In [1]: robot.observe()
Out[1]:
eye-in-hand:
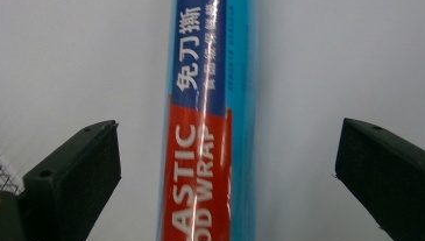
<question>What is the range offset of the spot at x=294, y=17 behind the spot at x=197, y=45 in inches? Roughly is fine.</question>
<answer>roughly 2 inches</answer>
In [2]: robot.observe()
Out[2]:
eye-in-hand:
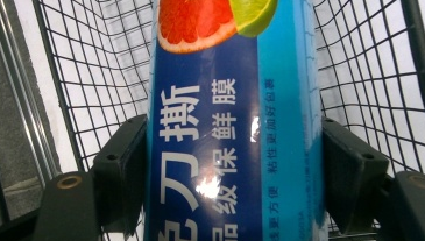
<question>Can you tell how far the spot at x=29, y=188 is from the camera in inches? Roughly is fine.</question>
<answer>roughly 39 inches</answer>
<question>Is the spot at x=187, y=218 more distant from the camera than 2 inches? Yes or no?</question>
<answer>yes</answer>
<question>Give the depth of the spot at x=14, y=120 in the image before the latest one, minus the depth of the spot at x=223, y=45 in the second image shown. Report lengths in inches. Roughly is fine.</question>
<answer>6 inches</answer>
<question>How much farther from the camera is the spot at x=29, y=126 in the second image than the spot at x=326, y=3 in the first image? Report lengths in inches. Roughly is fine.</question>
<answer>30 inches</answer>
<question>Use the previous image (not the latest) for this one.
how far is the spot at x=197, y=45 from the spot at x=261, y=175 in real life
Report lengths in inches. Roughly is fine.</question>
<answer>roughly 4 inches</answer>
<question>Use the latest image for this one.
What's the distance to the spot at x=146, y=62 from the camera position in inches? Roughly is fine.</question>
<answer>roughly 7 inches</answer>
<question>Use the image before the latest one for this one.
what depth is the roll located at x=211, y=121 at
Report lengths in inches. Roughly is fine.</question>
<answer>roughly 5 inches</answer>
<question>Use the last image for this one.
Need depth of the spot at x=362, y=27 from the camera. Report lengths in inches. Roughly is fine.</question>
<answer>roughly 6 inches</answer>
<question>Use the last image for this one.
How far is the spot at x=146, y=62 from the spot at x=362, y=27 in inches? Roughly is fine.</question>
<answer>roughly 6 inches</answer>
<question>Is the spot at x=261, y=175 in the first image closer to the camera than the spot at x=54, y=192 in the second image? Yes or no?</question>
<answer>no</answer>
